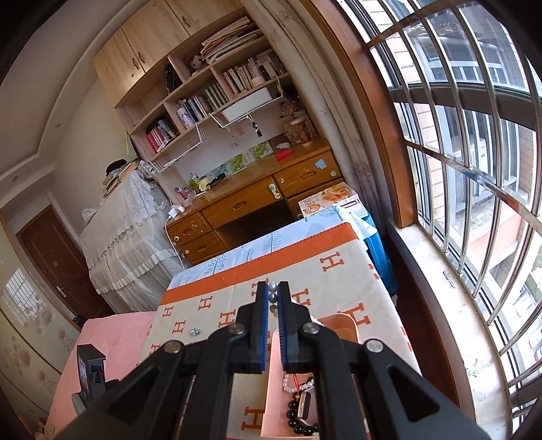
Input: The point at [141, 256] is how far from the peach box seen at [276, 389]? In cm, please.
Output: 149.7 cm.
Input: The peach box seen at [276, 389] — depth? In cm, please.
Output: 22.9 cm.
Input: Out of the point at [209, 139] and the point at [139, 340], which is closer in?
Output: The point at [139, 340].
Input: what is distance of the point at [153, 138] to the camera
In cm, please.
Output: 132.3 cm.
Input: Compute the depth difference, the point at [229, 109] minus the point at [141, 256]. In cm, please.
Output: -28.4 cm.
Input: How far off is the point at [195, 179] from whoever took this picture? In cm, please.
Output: 157.9 cm.
